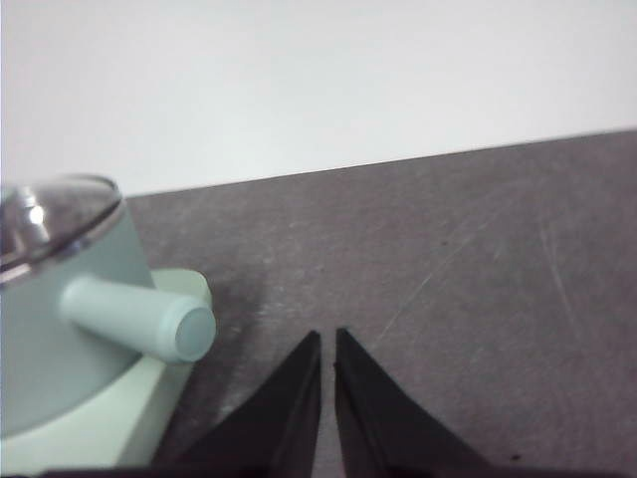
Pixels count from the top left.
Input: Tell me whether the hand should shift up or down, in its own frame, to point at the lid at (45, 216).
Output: down
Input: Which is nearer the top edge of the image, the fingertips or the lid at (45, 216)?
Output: the lid at (45, 216)
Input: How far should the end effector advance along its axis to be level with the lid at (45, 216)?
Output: 20.5 cm
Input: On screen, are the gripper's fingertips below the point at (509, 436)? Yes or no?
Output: no
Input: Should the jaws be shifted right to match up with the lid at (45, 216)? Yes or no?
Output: no
